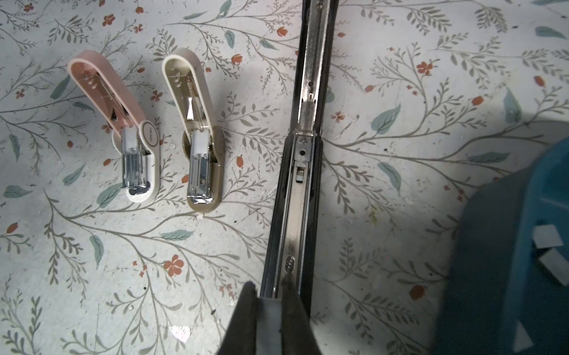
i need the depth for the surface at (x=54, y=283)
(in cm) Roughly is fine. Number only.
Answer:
17
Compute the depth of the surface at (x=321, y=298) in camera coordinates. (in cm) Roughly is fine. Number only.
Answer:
16
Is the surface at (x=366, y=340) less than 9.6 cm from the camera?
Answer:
No.
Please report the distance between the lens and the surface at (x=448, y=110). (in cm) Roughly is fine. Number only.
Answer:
19
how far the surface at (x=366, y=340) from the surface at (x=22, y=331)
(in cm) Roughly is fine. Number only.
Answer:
26
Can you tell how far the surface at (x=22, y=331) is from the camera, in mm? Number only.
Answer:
165
